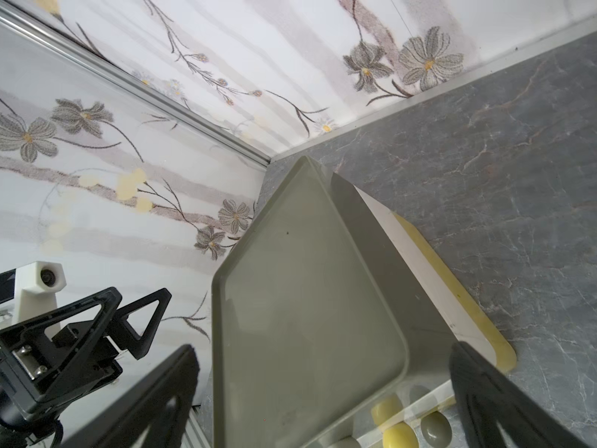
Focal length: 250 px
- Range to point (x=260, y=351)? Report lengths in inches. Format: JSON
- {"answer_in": 8.9}
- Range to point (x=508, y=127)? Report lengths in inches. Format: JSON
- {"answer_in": 11.9}
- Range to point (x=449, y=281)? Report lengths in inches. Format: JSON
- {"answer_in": 11.2}
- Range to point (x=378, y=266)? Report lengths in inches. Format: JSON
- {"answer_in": 6.6}
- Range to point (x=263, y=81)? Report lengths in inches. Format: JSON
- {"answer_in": 22.3}
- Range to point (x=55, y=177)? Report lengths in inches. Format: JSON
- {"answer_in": 24.5}
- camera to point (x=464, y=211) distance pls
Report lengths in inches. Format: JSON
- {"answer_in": 12.4}
